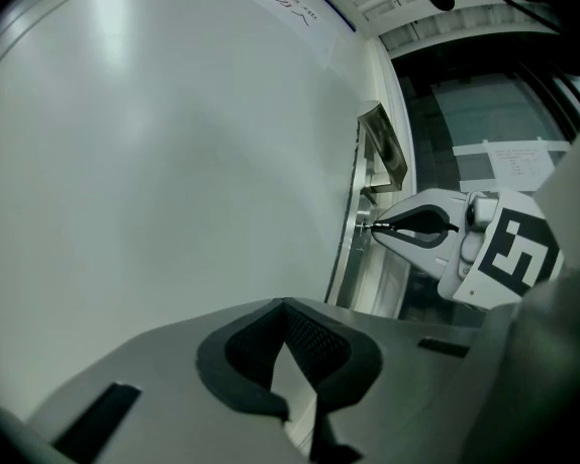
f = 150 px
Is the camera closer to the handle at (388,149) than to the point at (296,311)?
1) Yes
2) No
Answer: 2
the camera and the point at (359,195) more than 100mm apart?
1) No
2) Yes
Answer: 2
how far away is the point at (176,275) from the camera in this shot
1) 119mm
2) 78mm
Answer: 2
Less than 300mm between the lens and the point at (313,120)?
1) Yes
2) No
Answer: 1
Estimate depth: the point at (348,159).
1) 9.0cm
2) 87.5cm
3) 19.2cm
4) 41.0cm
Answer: 3
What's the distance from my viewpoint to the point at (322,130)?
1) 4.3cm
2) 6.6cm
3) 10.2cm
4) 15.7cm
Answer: 4
